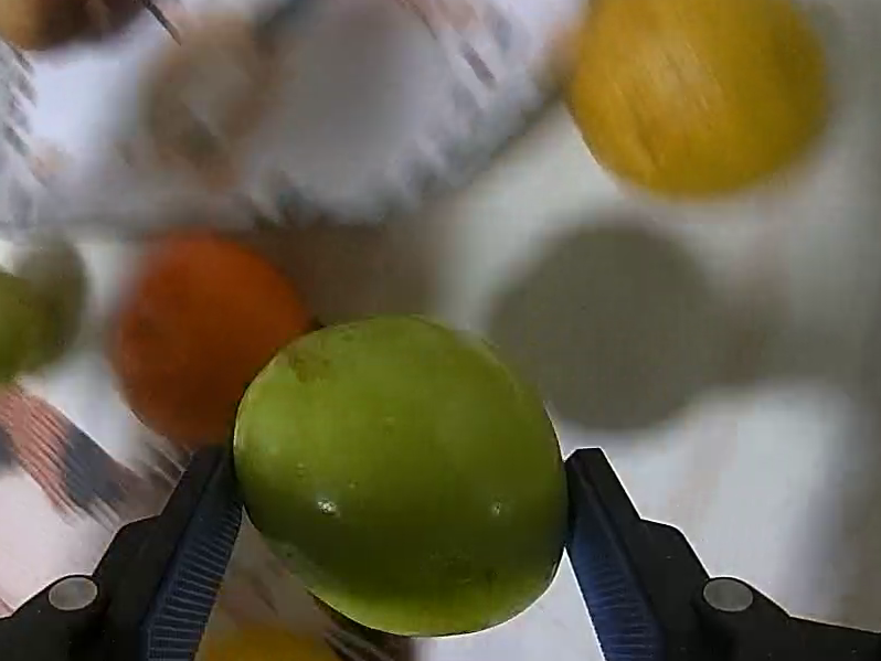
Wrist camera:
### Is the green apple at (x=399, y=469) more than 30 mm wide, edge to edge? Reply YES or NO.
YES

